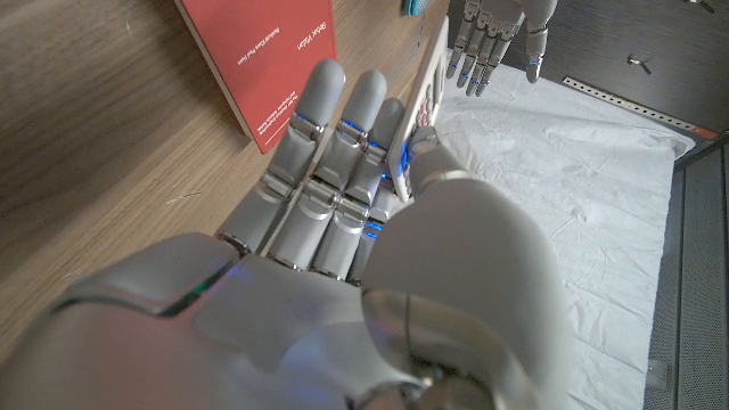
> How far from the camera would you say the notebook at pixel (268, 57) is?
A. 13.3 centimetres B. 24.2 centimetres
B.
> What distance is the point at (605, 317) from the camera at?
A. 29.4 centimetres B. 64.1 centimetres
B.
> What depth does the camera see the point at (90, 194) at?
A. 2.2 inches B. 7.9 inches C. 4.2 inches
B.
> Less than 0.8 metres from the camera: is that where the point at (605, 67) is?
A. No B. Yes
A.
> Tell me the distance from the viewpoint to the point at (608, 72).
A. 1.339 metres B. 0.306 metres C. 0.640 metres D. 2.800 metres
A.
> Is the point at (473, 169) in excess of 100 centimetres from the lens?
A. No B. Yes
A.
